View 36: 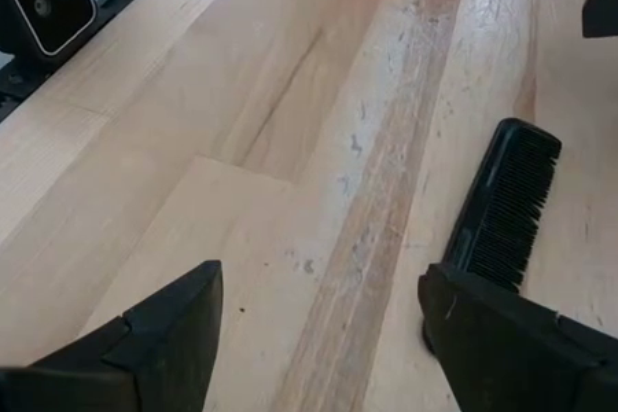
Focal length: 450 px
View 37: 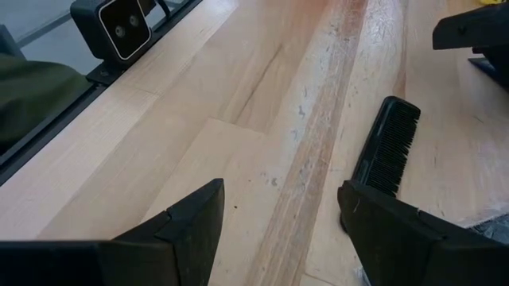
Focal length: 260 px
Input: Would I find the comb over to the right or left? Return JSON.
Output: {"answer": "right"}
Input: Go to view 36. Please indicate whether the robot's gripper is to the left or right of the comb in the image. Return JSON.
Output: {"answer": "left"}
